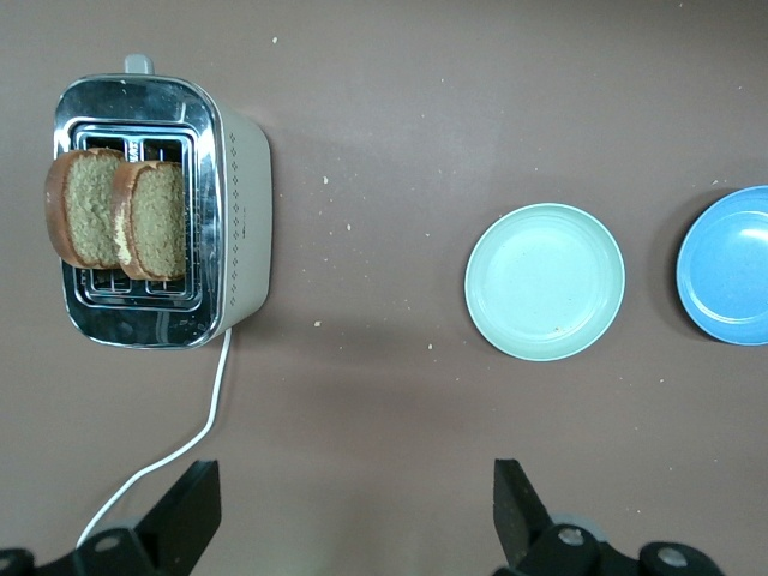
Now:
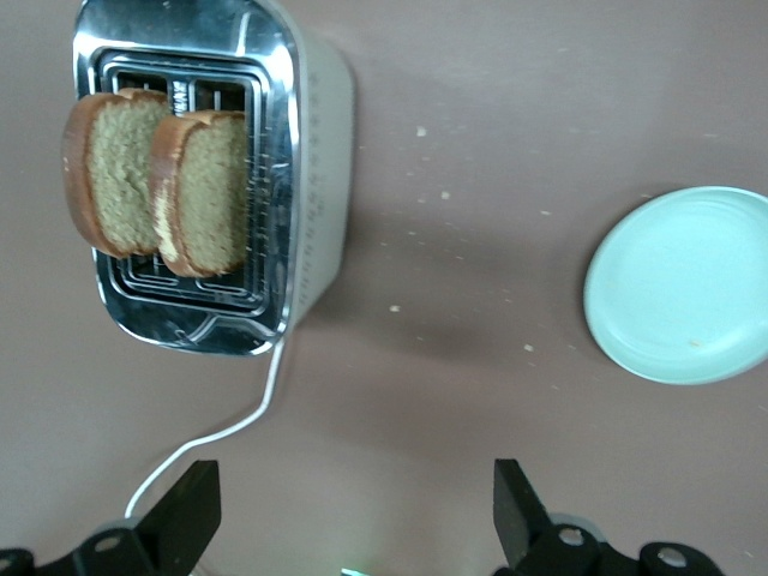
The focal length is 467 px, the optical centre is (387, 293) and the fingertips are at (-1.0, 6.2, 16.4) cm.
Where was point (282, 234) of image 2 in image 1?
[212, 245]
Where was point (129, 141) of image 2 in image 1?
[94, 182]
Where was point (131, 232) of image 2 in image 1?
[94, 249]
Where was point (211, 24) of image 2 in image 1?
[157, 102]
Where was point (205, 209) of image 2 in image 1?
[153, 228]
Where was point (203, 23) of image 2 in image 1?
[151, 102]
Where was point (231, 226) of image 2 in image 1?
[173, 244]
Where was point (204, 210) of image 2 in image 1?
[152, 228]
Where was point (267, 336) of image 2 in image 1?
[204, 328]
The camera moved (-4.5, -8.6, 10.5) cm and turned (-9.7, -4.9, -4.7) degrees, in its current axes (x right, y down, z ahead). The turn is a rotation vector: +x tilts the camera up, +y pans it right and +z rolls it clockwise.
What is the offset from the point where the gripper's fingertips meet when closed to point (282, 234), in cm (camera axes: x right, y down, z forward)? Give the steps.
Same point in image 1: (212, 245)
Lens distortion: small
Without the rotation = (212, 245) rotated by (9.7, 4.9, 4.7) degrees = (259, 153)
Disparity in y = 153 − 234 = -81 px
Pixels from centre = 153 − 293 = -140 px
Depth = (focal length × move down − pixels from centre × move ahead) / disparity = (467 × (-8.6) − (-140) × 10.5) / (-81) = (-4016.2 − (-1470)) / (-81) = -2546.2 / (-81) = 31.4 cm
Right of the camera = (x − centre x) × depth / focal length = (282 − 387) × 31.4 / 467 = -7.1 cm
Down from the camera = (y − centre y) × depth / focal length = (234 − 293) × 31.4 / 467 = -4.0 cm
Offset = (right, down, depth) − fingertips = (-7.1, -4.0, 31.4) − (-1.0, 6.2, 16.4) = (-6.1, -10.2, 15.0) cm
Would closing now pinch that exact spot? no
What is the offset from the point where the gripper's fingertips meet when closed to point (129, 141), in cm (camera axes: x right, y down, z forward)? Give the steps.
Same point in image 1: (94, 182)
Lens distortion: small
Without the rotation = (94, 182) rotated by (9.7, 4.9, 4.7) degrees = (145, 79)
Disparity in y = 79 − 141 = -62 px
Pixels from centre = 79 − 293 = -214 px
Depth = (focal length × move down − pixels from centre × move ahead) / disparity = (467 × (-8.6) − (-214) × 10.5) / (-62) = (-4016.2 − (-2247)) / (-62) = -1769.2 / (-62) = 28.5 cm
Right of the camera ≈ -16.0 cm
Down from the camera ≈ -9.4 cm
Offset = (right, down, depth) − fingertips = (-16.0, -9.4, 28.5) − (-1.0, 6.2, 16.4) = (-15.0, -15.6, 12.1) cm
Would closing now pinch that exact spot? no
